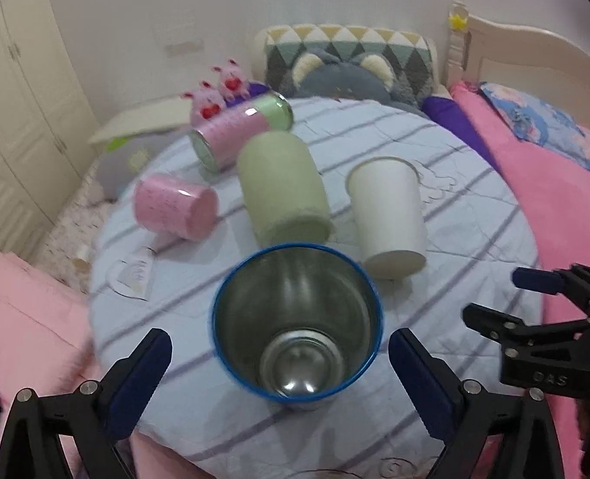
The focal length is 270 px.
How much extra distance from the camera does the point at column 218, row 437 have compared with the point at column 233, row 272? Tell me briefly.
=> Depth difference is 1.5 inches.
Which object has the greater depth, the point at column 72, row 181 or the point at column 330, row 177? Tell me briefly.
=> The point at column 72, row 181 is further.
Say the depth of the point at column 379, row 130. Tell me briefly.
=> Maybe 14.6 inches.
Can you measure the point at column 330, row 177 to the point at column 72, row 181? Tell me briefly.
=> Somewhere around 75.1 inches.
Of the point at column 277, row 74 and the point at column 320, row 109, is the latter farther from the camera?
=> No
